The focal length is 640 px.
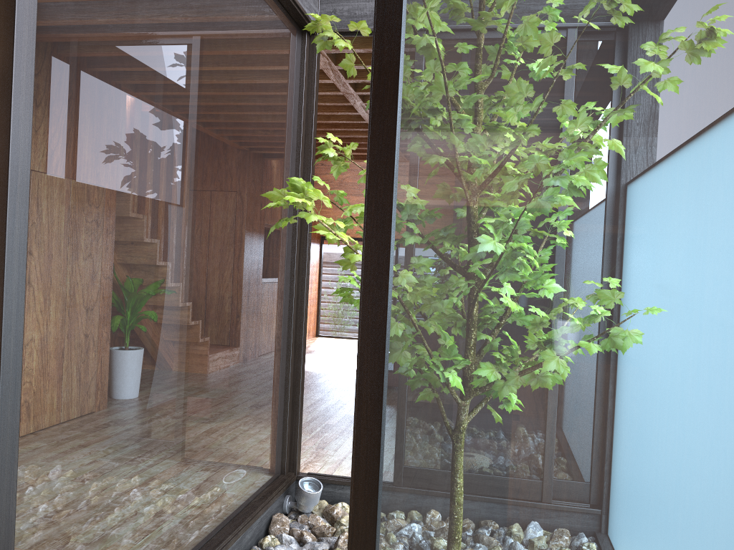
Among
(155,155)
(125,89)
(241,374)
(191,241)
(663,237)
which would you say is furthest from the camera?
(241,374)

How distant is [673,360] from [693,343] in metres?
0.04

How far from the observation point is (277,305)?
3050 millimetres

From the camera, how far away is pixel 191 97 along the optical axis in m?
2.11

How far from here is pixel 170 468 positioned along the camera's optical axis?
210cm

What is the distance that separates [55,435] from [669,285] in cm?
139

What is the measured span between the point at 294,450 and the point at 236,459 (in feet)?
2.13

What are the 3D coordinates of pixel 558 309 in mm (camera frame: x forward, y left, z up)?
(1040, -297, -51)

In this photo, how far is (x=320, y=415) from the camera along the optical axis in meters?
4.62

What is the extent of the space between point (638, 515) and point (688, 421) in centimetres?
17

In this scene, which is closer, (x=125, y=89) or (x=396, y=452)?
(x=396, y=452)

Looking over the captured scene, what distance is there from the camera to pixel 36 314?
1447 mm

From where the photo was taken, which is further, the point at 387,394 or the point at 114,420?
the point at 114,420

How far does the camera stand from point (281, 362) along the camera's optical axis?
316 cm

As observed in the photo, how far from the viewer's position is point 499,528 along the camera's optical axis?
41.7 inches

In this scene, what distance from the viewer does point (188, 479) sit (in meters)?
2.23

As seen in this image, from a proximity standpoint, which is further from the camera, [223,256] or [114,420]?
[223,256]

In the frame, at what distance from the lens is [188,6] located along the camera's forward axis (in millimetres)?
2060

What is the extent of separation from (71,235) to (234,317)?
41.2 inches

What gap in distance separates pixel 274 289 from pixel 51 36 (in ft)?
5.51

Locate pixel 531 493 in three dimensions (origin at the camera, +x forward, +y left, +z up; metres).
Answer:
(1.05, -0.25, -0.35)

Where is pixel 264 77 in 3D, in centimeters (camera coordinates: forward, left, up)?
(274, 49, 87)

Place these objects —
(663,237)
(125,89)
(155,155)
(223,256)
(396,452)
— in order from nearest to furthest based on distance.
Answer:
(663,237) → (396,452) → (125,89) → (155,155) → (223,256)
